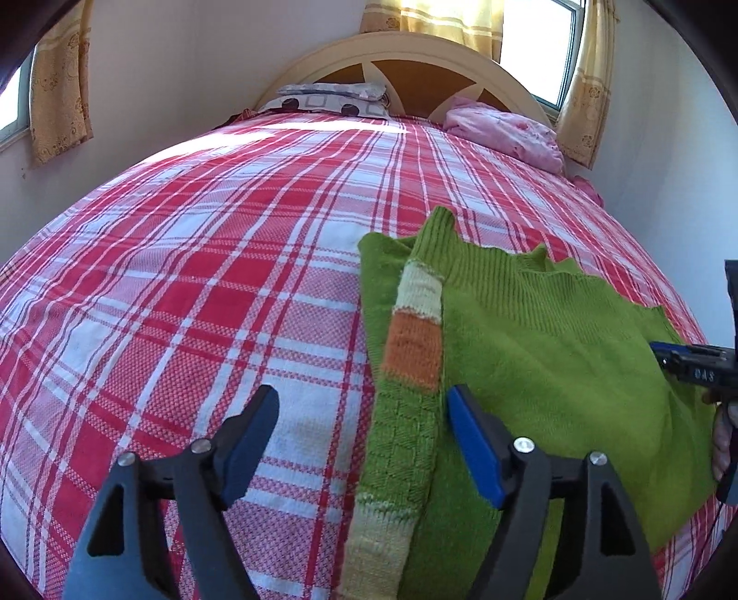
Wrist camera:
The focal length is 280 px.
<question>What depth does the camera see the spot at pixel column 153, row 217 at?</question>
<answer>Maybe 24.8 cm.</answer>
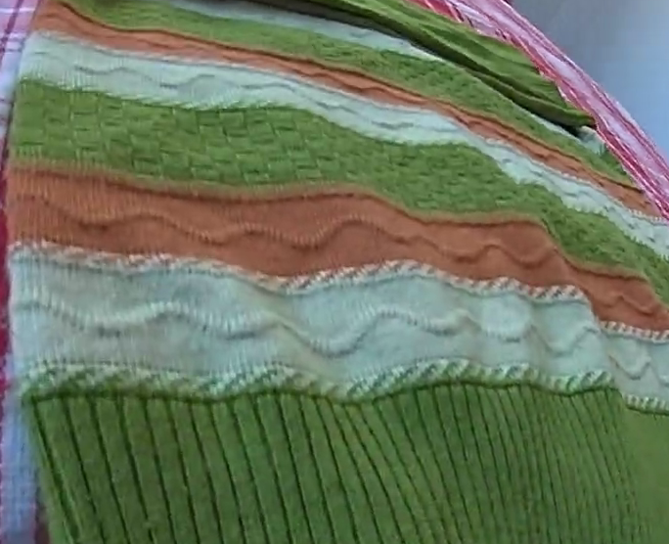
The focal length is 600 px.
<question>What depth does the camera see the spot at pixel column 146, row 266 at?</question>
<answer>Maybe 14.2 cm.</answer>
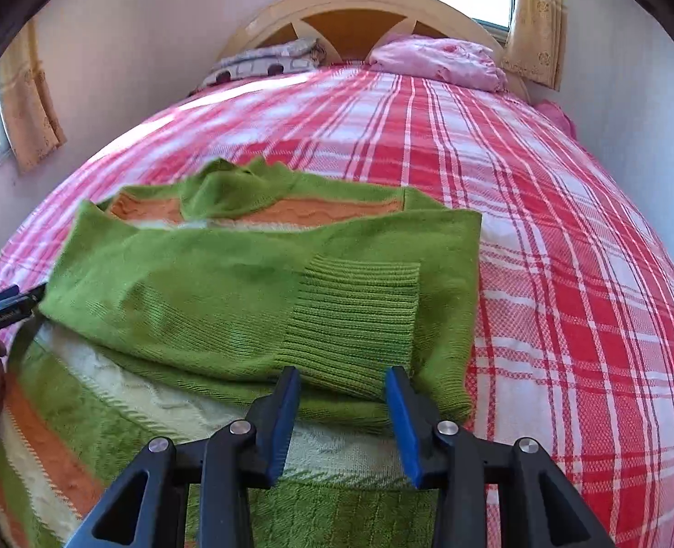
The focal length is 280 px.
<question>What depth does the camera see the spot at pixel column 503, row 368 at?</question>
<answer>Maybe 12.7 cm.</answer>
